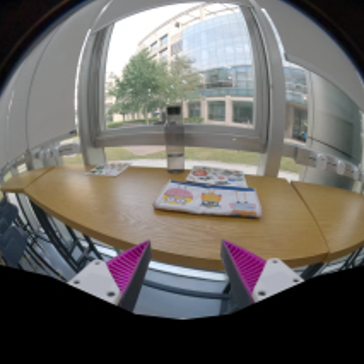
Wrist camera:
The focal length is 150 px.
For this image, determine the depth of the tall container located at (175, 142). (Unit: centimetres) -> 51.1 centimetres
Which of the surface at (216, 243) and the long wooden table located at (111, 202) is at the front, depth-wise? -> the surface at (216, 243)
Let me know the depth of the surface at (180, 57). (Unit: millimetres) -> 509 millimetres
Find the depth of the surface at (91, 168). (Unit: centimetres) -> 66.7 centimetres
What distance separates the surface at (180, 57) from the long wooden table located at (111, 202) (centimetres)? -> 67.7 centimetres
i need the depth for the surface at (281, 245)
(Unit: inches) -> 9.3 inches
